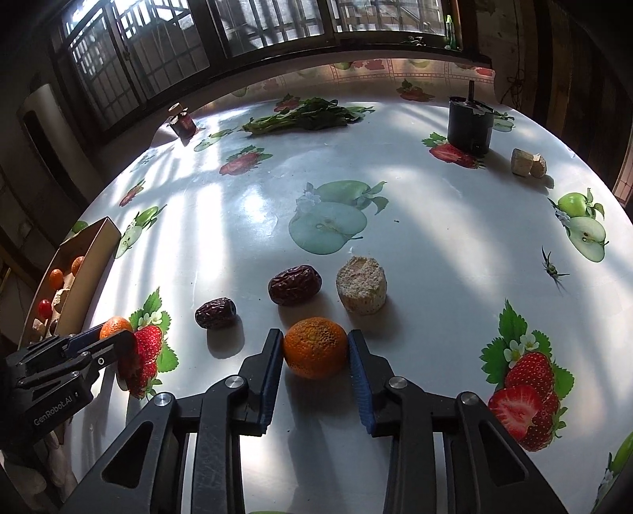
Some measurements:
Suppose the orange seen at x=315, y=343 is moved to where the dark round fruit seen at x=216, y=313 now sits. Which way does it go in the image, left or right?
left

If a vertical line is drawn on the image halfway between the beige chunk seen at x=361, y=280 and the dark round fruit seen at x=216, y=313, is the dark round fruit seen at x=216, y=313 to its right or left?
left

